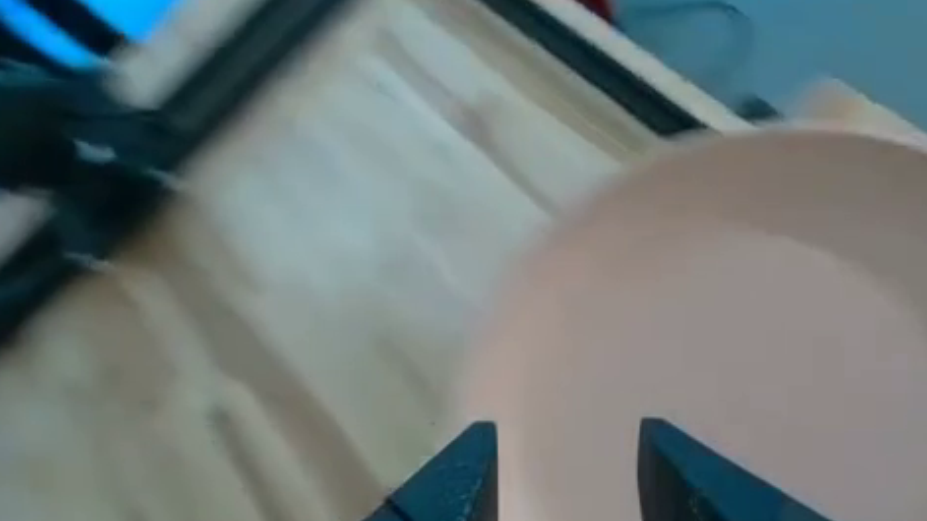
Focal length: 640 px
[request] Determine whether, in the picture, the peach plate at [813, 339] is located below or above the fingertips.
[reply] Above
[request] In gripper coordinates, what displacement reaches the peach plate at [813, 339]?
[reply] Right: 9.7 centimetres, down: 2.3 centimetres, forward: 11.5 centimetres
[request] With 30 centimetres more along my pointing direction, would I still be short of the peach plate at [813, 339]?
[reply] No
